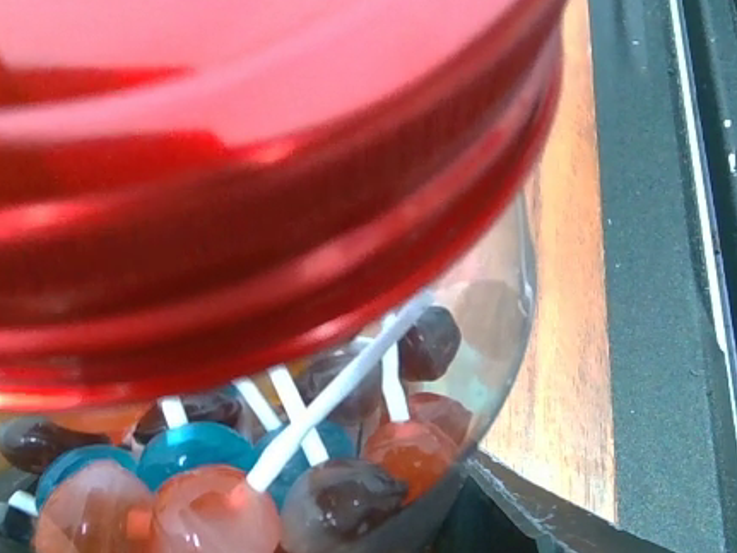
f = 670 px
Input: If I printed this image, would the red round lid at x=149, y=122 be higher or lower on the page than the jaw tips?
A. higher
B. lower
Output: A
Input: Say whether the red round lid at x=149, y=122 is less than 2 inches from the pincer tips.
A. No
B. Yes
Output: A
